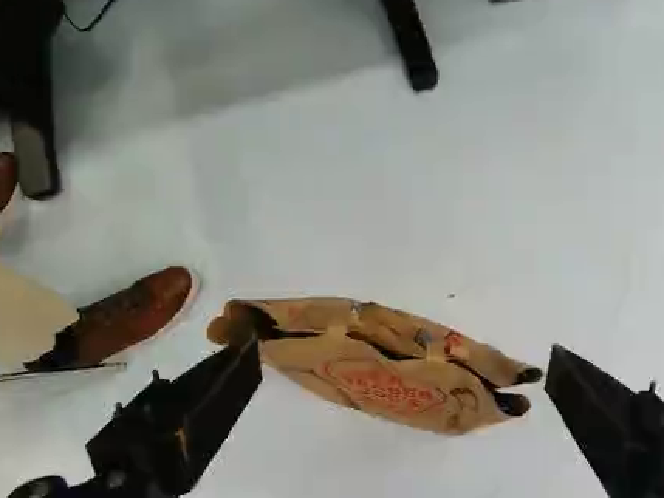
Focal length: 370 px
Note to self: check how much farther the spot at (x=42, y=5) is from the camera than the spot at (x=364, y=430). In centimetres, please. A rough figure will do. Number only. 26
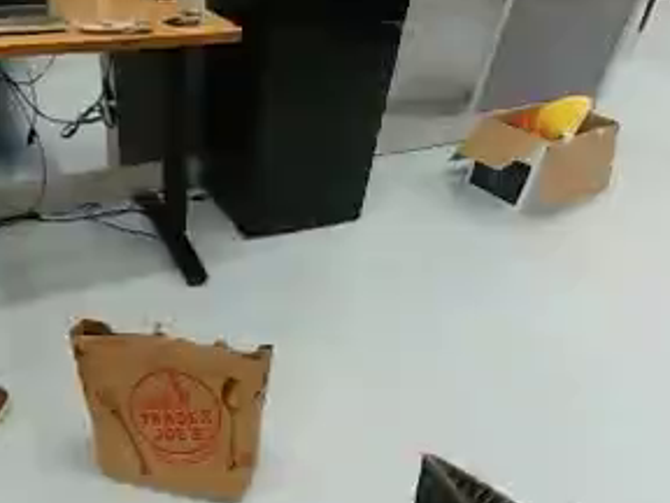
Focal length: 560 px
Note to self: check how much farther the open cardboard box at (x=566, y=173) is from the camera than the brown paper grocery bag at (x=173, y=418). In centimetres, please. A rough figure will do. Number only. 136
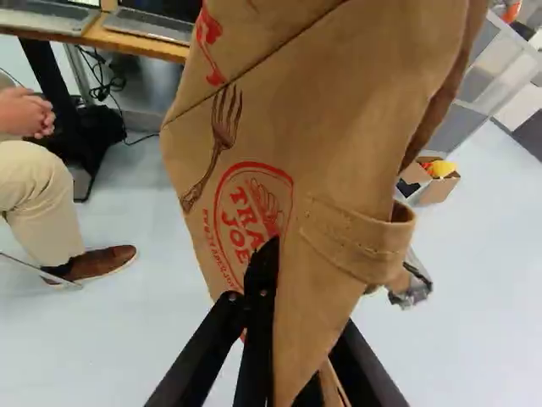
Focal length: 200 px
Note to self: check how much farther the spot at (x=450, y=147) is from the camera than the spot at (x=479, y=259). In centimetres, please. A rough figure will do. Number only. 73
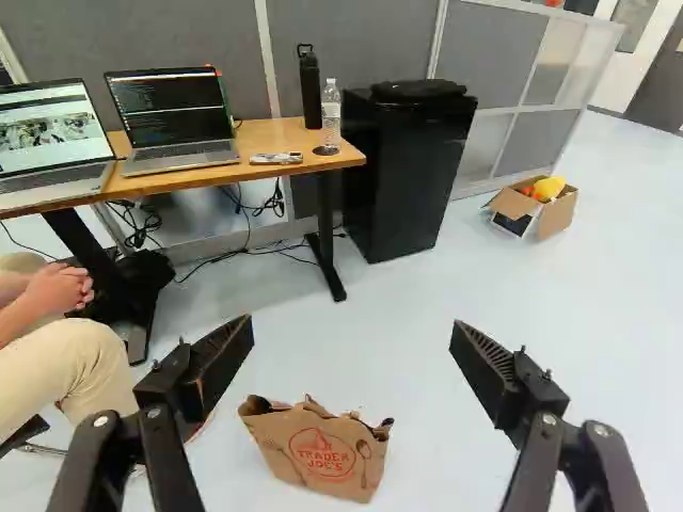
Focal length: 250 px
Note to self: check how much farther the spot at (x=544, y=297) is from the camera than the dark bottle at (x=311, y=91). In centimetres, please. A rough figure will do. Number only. 45
